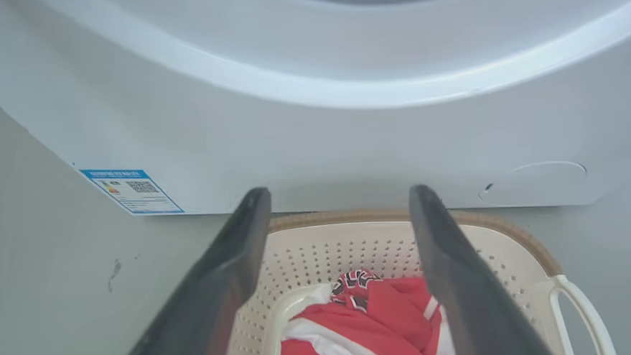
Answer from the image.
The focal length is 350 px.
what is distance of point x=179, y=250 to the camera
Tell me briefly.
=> It's about 502mm away.
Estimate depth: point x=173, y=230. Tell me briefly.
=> Estimated at 517mm.
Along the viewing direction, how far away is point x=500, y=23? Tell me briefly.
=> Around 233mm.
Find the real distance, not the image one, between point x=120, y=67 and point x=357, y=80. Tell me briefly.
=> Around 173mm, point to point.
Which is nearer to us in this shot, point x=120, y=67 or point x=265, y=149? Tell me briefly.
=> Pretty sure it's point x=120, y=67.
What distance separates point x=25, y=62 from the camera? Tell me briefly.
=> Its depth is about 263mm.
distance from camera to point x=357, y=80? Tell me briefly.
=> Somewhere near 282mm.
